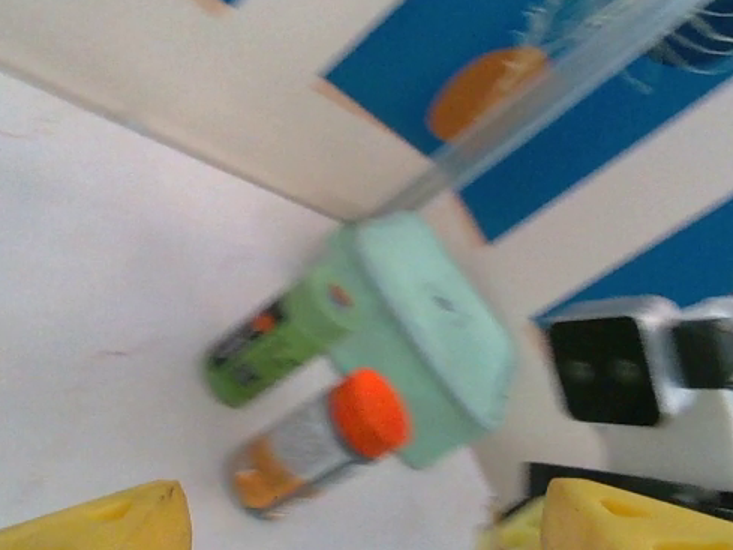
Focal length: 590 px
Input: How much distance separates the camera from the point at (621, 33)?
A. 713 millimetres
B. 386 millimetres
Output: A
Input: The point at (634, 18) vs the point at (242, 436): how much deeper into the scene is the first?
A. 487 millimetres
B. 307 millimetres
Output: B
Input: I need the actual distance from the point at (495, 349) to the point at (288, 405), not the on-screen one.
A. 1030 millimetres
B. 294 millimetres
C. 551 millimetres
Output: B
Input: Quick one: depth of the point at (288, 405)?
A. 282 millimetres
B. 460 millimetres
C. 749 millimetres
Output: B
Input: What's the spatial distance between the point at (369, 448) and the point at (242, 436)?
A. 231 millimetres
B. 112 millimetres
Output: B
